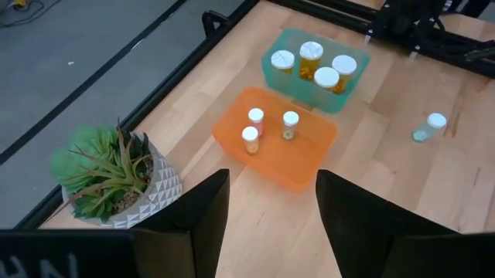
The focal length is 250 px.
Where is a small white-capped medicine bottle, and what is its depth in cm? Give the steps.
Position in the image: (430, 127)
Endpoints: (416, 141), (441, 115)
Apparent span = √((441 − 416)² + (141 − 115)²) = 36 px
True span ≈ 6.4 cm
Distance = focal length × true span ÷ apparent span = 250 × 6.4 ÷ 36 = 44.4 cm
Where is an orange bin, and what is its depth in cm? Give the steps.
Position in the image: (286, 161)
Endpoints: (226, 112), (320, 161)
Apparent span = √((320 − 226)² + (161 − 112)²) = 106 px
True span ≈ 19.5 cm
Distance = focal length × true span ÷ apparent span = 250 × 19.5 ÷ 106 = 46.0 cm
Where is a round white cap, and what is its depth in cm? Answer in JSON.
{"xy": [344, 64], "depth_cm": 47.9}
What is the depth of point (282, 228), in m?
0.41
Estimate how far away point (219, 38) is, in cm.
62.5
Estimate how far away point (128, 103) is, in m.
1.63
